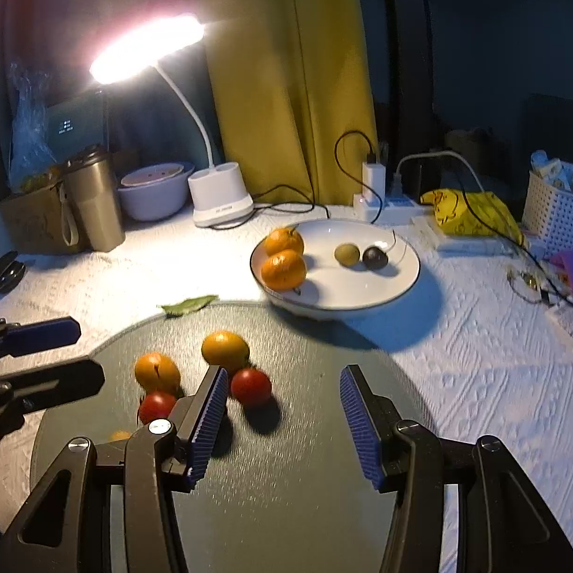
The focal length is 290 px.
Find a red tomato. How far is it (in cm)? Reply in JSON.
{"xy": [249, 386], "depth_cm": 18.2}
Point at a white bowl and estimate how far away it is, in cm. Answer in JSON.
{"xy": [150, 195], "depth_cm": 41.8}
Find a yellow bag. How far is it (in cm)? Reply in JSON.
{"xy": [452, 214], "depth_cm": 32.1}
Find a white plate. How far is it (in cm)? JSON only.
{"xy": [333, 290], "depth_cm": 28.4}
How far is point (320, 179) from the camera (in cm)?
45.8
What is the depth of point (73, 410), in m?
0.185
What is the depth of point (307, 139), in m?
0.418
